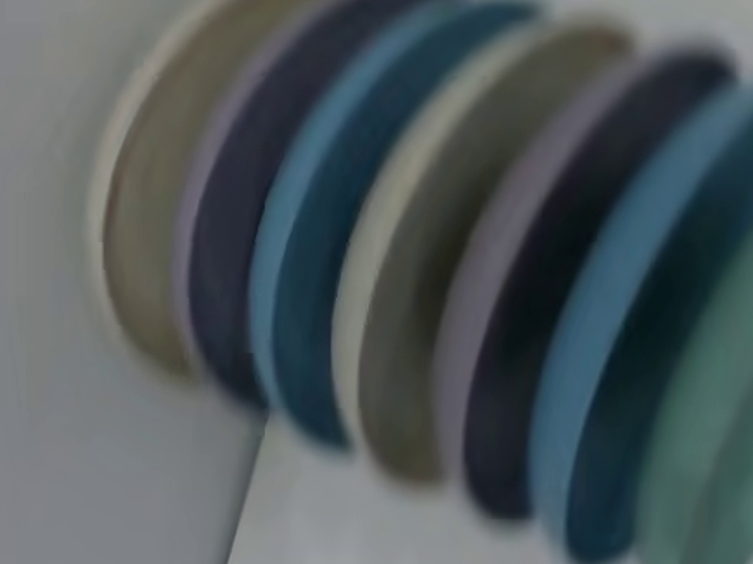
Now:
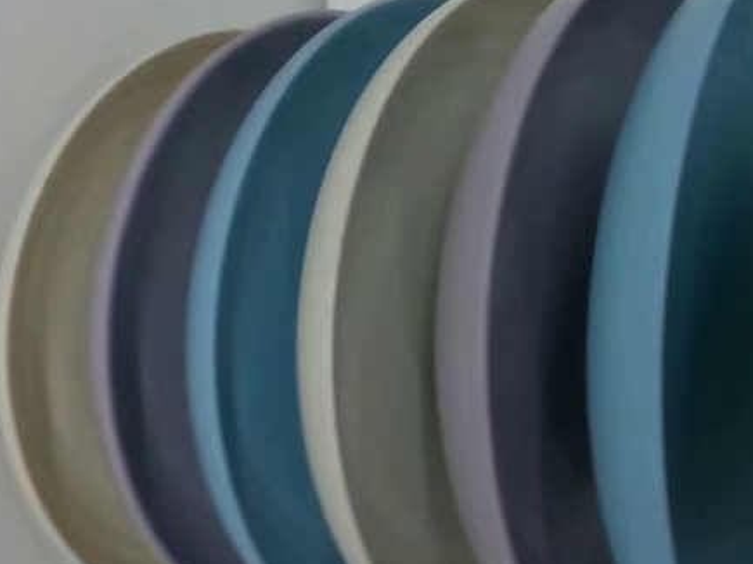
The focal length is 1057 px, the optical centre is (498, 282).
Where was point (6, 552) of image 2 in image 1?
[20, 302]
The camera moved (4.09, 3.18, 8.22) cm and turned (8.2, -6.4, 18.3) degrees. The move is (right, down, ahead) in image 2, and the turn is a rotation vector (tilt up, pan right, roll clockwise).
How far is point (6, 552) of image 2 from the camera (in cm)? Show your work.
In image 1: (20, 302)
Lens distortion: small
Corrected for the turn = (20, 302) rotated by (-8.2, 6.4, -18.3) degrees = (198, 577)
Disparity in x = 198 - 6 = 192 px
Pixels from centre = 198 - 498 = -300 px
Depth = (focal length * move right - pixels from centre * move ahead) / disparity = (1057 * 4.09 - (-300) * 8.22) / 192 = (4323.13 - (-2466)) / 192 = 6789.13 / 192 = 35.4 cm
